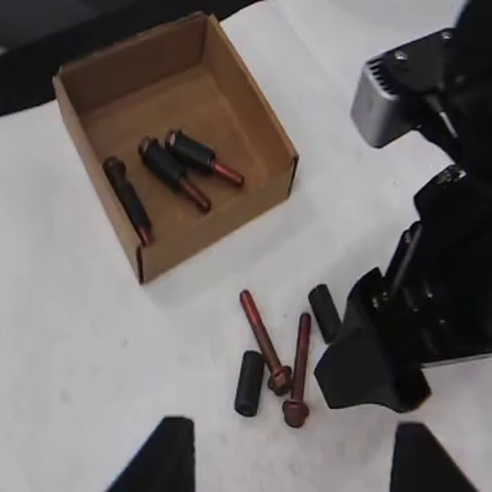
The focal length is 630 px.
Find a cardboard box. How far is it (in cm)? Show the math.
Pixel: (178, 76)
Edge pixels: (133, 37), (225, 234)
Span in pixels = sqrt((225 - 133)**2 + (234 - 37)**2) = 217 px
Real span ~ 17.2 cm
Depth = focal length * real span / span in pixels = 630 * 17.2 / 217 = 49.9 cm
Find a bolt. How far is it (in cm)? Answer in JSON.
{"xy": [280, 373], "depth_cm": 42.0}
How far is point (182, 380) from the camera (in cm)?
41.7
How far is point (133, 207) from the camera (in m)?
0.460
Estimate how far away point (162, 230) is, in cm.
46.5
